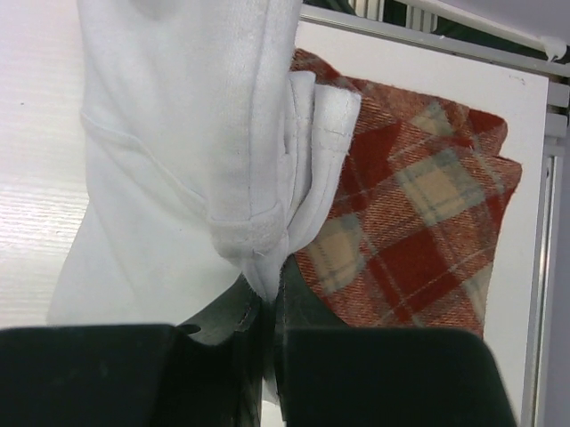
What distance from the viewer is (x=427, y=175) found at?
0.25 m

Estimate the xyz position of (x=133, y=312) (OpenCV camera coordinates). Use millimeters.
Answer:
(-92, 58, 209)

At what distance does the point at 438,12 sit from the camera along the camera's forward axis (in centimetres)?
30.3

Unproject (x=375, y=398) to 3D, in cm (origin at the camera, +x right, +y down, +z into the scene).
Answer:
(0.7, 1.5, 3.0)

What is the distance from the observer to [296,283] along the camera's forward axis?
0.352 ft

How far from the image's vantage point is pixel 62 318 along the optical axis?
8.48 inches

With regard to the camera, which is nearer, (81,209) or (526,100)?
(81,209)

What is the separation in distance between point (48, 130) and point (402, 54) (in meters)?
0.26

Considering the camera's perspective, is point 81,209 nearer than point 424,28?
Yes

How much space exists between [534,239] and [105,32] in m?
0.35

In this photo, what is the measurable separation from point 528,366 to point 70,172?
40.1 cm

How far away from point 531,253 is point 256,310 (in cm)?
30.4

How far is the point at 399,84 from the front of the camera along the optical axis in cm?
27.0

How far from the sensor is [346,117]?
13.3cm

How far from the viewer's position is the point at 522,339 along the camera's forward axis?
29.8 centimetres

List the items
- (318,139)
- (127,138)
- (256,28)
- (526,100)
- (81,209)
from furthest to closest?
(526,100) → (81,209) → (127,138) → (318,139) → (256,28)

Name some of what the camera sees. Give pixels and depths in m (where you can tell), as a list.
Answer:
- plain white skirt (191, 151)
- red-and-cream plaid skirt (419, 222): 0.250 m

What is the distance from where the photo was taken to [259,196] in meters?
0.09
